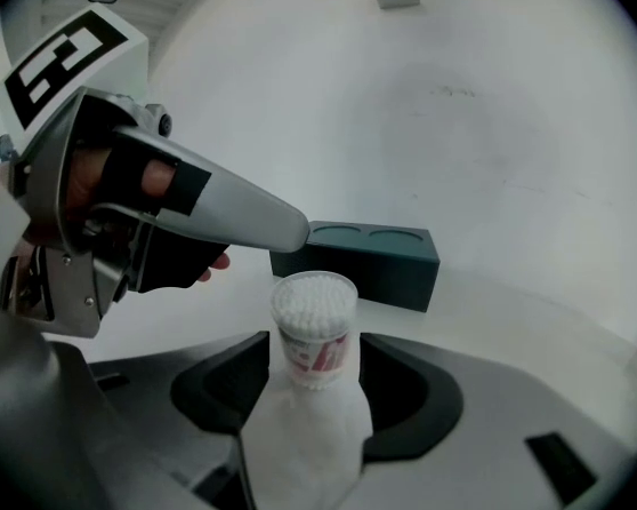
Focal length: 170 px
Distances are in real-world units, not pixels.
**Measure pixel x=191, y=221 to pixel x=269, y=112, straight line.**
17.3 inches.

**Not the pixel distance, the real one: how far is pixel x=231, y=193 from pixel x=341, y=210?**
11.9 inches.

**How far away does pixel x=403, y=96 sit from the point where this was shot?**
8.3 inches.

**Depth reading at pixel x=324, y=210?**
14.3 inches.

